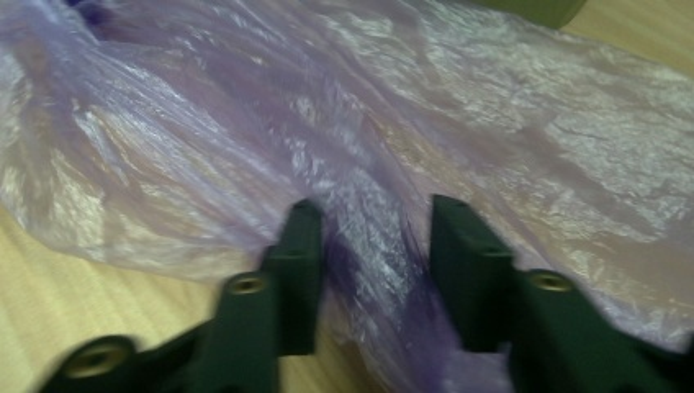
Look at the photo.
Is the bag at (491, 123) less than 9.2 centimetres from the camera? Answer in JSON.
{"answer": false}
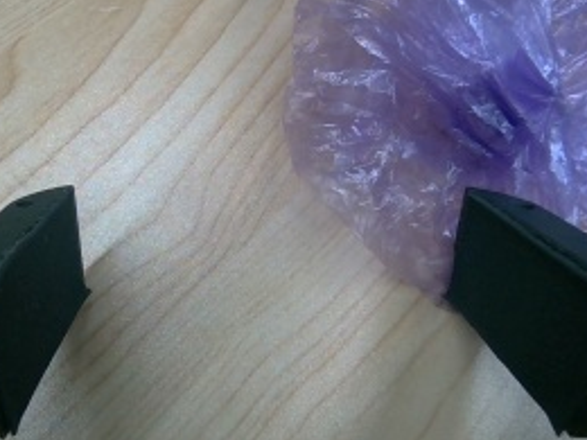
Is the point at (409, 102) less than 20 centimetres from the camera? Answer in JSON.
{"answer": true}
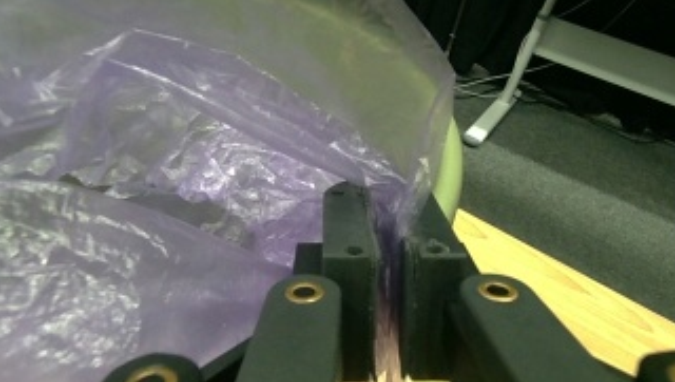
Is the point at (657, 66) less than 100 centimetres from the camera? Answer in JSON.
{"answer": false}
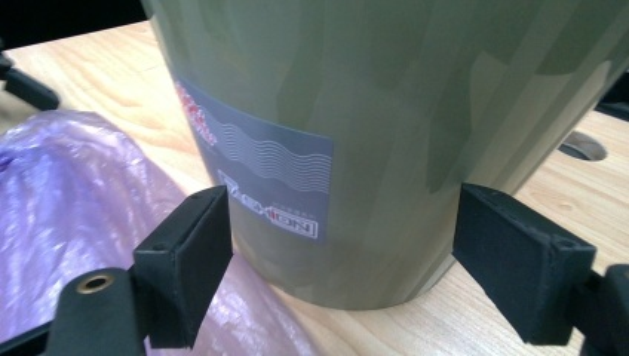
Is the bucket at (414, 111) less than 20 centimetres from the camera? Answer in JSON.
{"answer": true}
